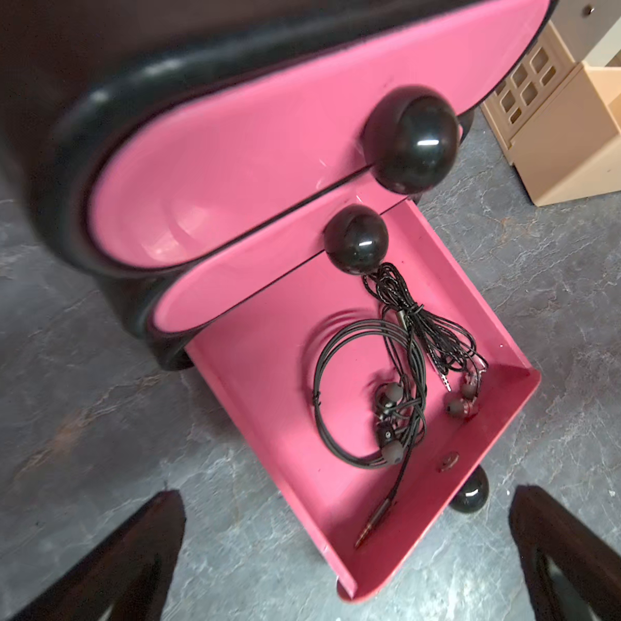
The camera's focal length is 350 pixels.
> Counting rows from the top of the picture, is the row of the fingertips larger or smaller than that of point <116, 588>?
Smaller
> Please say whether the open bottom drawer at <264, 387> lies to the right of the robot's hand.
Nope
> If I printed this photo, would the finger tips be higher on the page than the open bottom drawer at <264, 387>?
Nope
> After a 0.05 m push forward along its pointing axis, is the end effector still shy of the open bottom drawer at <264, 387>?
Yep
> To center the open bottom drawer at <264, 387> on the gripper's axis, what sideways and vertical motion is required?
0.051 m left, then 0.047 m down
